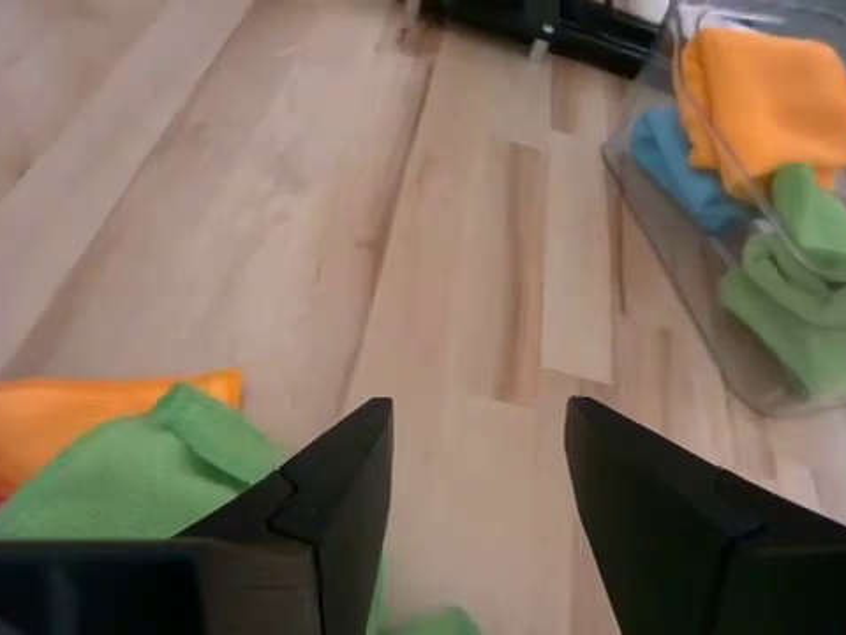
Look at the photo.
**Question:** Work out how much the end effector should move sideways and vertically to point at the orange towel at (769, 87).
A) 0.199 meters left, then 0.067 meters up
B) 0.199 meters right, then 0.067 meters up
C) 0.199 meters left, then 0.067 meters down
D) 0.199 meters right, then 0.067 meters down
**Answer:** B)

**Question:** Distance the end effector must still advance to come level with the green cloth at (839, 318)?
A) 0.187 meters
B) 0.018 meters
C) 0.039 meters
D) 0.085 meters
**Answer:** A)

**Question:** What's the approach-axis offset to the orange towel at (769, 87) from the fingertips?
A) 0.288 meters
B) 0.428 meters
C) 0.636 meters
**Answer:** A)

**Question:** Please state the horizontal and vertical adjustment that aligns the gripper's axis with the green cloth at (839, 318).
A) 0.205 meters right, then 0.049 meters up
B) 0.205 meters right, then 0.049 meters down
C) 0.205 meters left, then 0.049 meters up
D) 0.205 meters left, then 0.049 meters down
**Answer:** B)

